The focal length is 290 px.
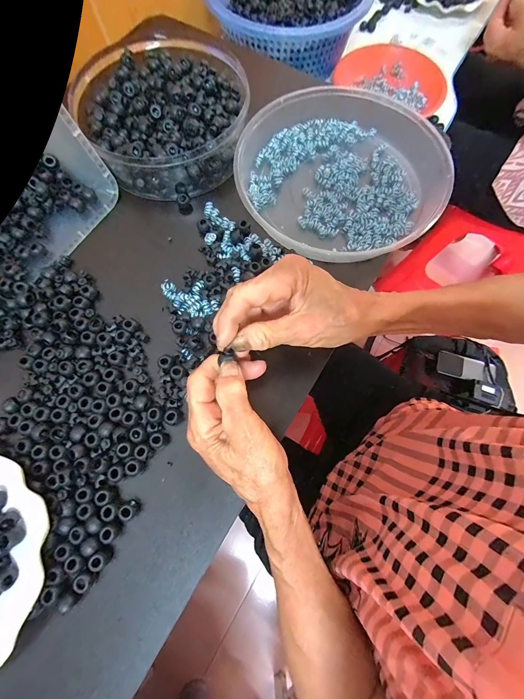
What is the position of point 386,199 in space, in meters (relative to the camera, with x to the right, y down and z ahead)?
(0.145, -0.174, 0.334)

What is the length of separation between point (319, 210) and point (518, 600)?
13.60 inches

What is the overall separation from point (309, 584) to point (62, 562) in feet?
0.65

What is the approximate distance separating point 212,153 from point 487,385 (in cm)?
69.1

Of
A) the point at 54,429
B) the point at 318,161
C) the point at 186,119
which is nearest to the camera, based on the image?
the point at 54,429

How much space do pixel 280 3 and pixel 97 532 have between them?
30.78 inches

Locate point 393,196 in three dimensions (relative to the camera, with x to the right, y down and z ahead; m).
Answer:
(0.153, -0.178, 0.335)

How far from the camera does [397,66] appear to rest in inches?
20.97

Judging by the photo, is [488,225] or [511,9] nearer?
[511,9]

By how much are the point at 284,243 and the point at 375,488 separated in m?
0.28

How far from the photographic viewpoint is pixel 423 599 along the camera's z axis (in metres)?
0.19

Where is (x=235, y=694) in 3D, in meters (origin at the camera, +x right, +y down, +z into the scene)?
(-0.073, 0.947, 0.789)

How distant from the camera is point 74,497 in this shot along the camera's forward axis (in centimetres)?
24.3

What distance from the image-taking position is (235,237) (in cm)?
31.8

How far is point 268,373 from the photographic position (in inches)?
12.81

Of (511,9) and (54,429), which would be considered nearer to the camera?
(54,429)

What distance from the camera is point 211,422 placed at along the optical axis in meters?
0.22

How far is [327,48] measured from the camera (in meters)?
0.48

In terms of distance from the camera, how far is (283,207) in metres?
0.34

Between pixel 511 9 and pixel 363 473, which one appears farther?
pixel 511 9

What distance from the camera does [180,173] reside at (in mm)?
320

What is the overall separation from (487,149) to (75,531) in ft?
2.94

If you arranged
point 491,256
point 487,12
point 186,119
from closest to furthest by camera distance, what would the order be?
point 186,119
point 487,12
point 491,256
